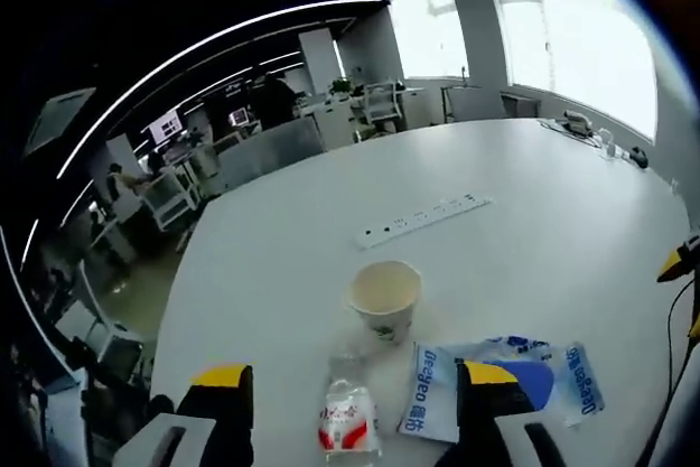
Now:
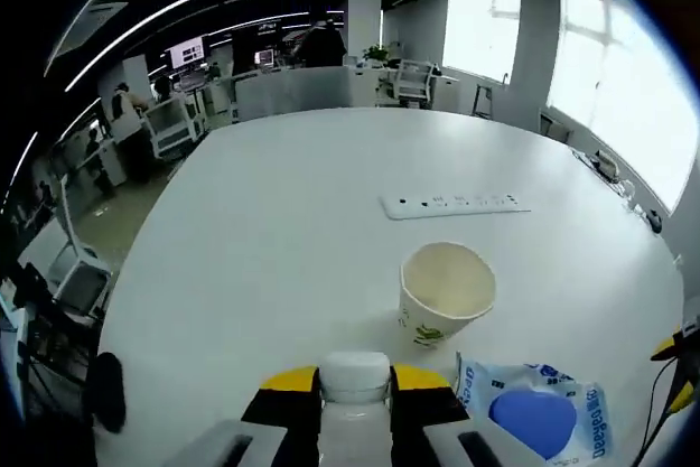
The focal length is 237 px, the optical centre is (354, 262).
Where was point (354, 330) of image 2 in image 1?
[339, 340]
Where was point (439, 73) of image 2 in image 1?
[403, 87]
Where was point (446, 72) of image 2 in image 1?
[409, 83]
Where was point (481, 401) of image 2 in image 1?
[448, 376]
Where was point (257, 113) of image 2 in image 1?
[245, 173]
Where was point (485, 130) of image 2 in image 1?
[446, 136]
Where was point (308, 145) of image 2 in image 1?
[290, 201]
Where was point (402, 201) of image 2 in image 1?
[368, 232]
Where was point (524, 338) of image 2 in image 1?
[488, 318]
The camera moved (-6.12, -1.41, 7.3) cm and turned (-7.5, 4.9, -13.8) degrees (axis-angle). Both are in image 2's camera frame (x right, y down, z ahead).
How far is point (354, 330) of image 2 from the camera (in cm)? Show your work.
Same point in image 1: (339, 340)
Lens distortion: small
Without the rotation = (339, 340) rotated by (7.5, -4.9, 13.8) degrees = (305, 300)
Disparity in x = 305 − 354 = -49 px
Pixels from centre = 305 − 354 = -49 px
Depth = (focal length × move right − pixels from centre × move ahead) ÷ disparity = (237 × (-6.12) − (-49) × 7.3) ÷ (-49) = (-1450.44 − (-357.7)) ÷ (-49) = -1092.74 ÷ (-49) = 22.3 cm
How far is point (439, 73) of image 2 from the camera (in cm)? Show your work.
Same point in image 1: (403, 87)
Lens distortion: too large to triangulate
Estimated depth ≈ 225.9 cm
